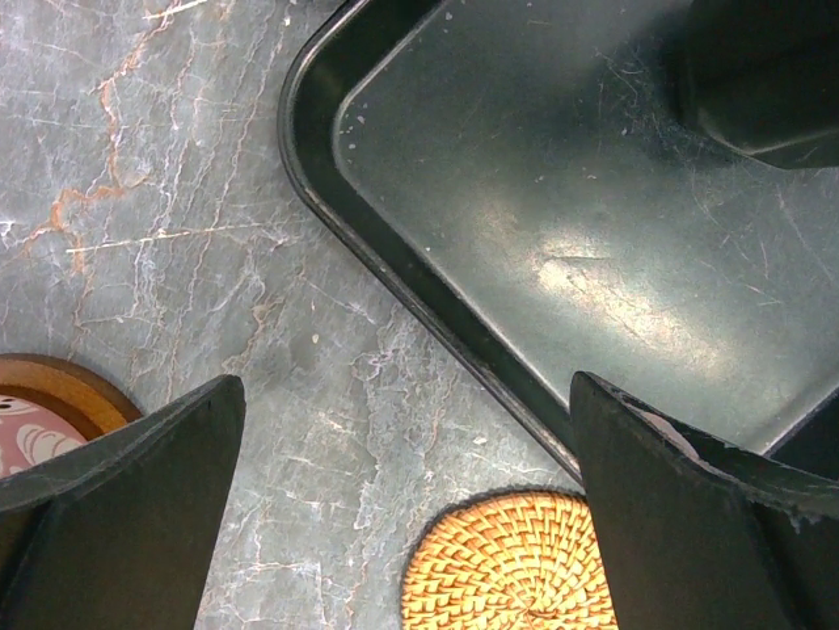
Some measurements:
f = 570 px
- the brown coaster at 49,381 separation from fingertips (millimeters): 141
